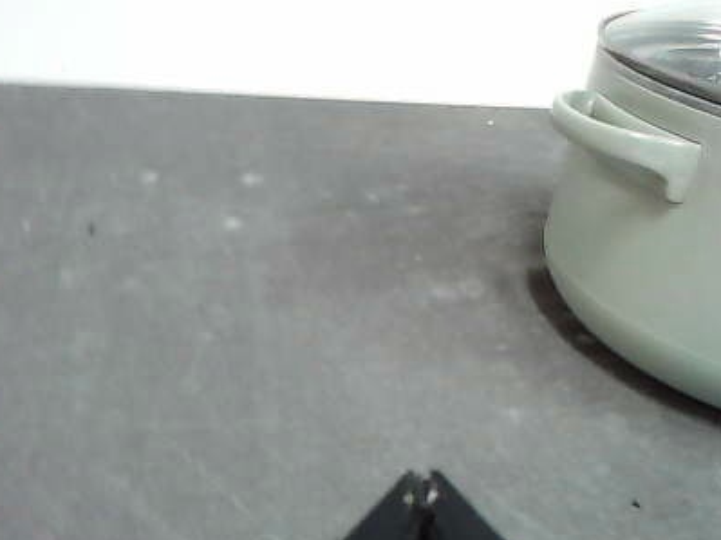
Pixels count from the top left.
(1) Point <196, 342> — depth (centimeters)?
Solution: 38.1 cm
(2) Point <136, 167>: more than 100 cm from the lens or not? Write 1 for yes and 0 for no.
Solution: 0
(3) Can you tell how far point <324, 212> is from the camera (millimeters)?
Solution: 526 mm
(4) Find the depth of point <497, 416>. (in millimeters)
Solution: 350 mm
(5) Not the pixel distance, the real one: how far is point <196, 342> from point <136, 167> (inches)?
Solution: 8.7 in
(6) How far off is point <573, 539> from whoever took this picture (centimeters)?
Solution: 28.8 cm
